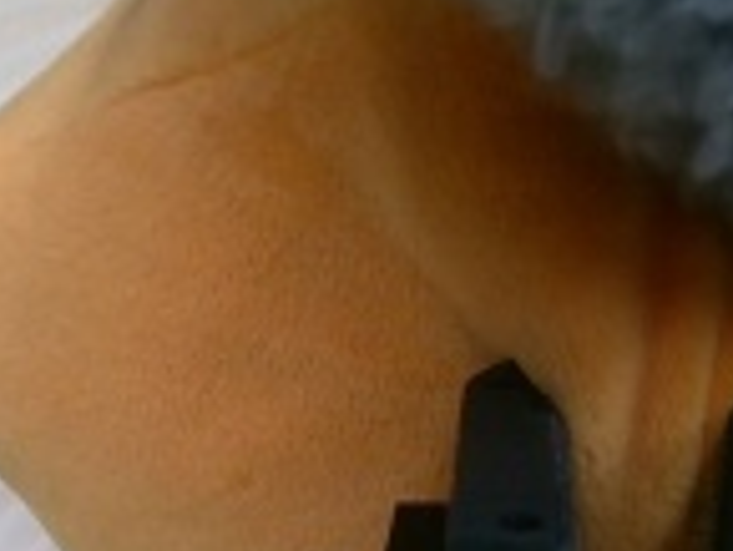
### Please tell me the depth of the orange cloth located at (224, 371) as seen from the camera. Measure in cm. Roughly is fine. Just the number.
10

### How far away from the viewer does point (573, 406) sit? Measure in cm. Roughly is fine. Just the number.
9

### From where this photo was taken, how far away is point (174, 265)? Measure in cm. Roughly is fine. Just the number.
10

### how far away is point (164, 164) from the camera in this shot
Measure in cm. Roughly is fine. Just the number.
10

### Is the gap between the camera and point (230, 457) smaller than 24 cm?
yep

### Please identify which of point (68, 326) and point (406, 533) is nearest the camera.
point (406, 533)

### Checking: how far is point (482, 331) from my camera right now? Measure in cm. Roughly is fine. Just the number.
9

